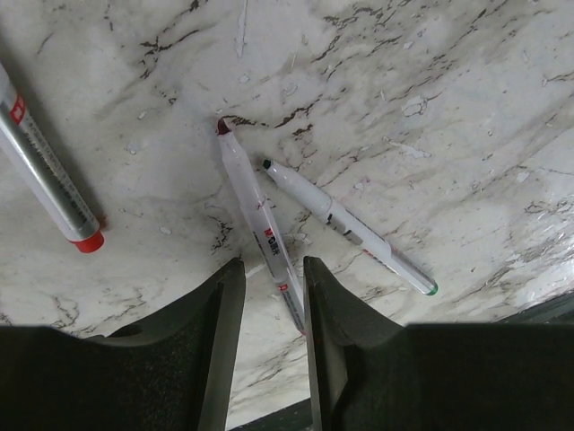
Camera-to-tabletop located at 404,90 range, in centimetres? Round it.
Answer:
11 centimeters.
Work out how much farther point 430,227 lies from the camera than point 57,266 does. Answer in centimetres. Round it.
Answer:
3 centimeters.
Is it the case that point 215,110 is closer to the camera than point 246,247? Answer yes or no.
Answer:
Yes.
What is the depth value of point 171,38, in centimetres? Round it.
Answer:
9 centimeters.
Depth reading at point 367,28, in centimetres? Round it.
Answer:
10 centimeters.
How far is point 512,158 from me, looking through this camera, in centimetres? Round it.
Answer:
14 centimeters.
